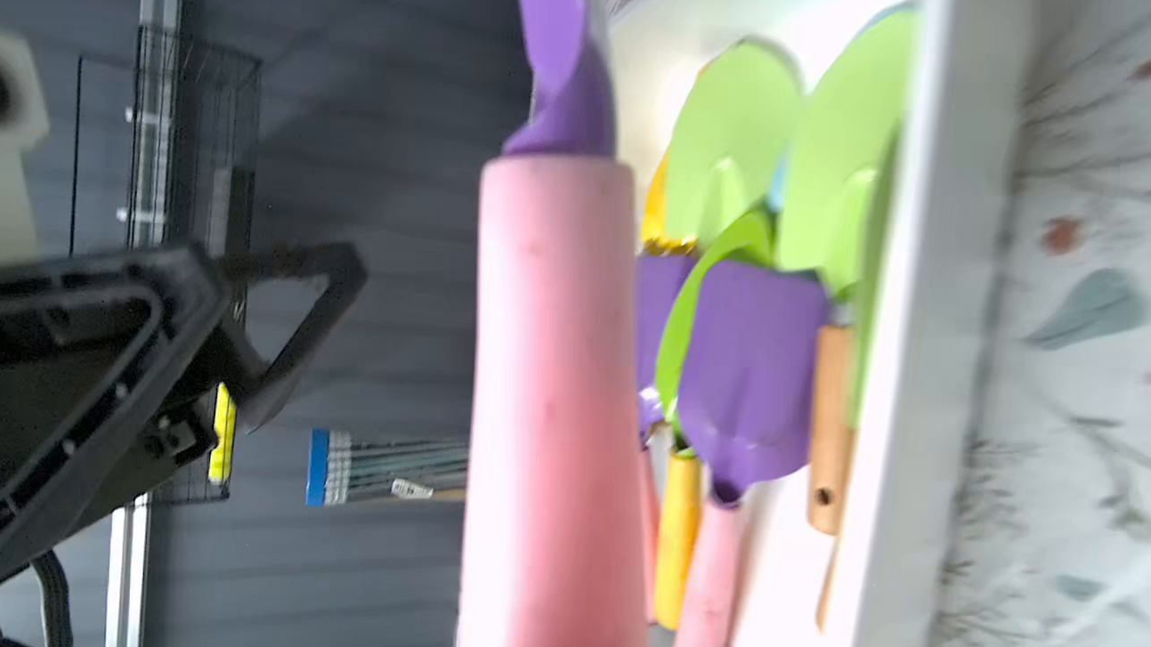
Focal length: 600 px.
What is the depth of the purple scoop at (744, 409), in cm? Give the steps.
Real size ≈ 9.8 cm
Edges: (731, 500), (766, 269)
Size in the image = √((766 − 731)² + (500 − 269)²) = 234 px
Depth = focal length × real size ÷ size in the image = 600 × 9.8 ÷ 234 = 25.1 cm
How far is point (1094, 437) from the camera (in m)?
0.180
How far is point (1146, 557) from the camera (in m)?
0.167
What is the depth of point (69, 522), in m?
0.130
